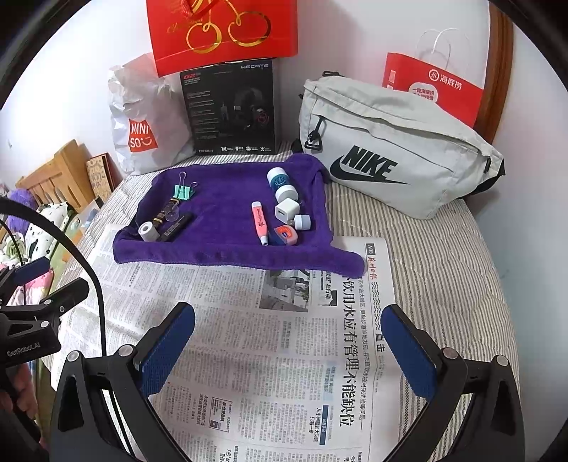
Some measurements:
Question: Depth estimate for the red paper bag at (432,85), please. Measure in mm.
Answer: 288 mm.

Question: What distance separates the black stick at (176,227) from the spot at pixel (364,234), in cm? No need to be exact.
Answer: About 31 cm.

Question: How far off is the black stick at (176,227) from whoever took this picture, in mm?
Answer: Roughly 328 mm.

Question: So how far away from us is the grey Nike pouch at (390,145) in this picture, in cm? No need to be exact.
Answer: The grey Nike pouch at (390,145) sits about 31 cm away.

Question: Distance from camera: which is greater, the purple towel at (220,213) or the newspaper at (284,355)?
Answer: The purple towel lies farther out.

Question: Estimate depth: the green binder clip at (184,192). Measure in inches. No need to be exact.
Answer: It's roughly 15 in from the lens.

